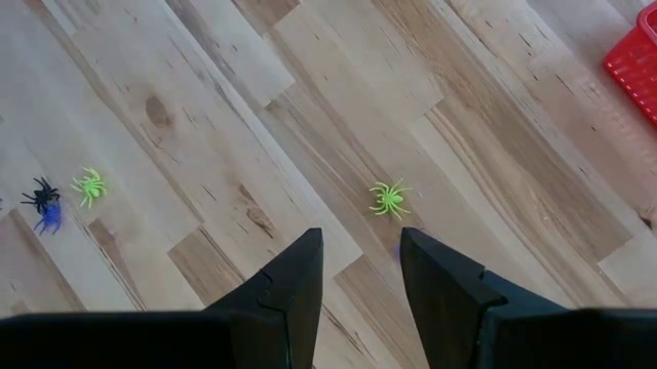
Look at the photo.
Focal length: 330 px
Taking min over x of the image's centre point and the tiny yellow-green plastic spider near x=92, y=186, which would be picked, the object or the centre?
the object
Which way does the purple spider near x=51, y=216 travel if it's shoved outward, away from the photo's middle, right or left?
left
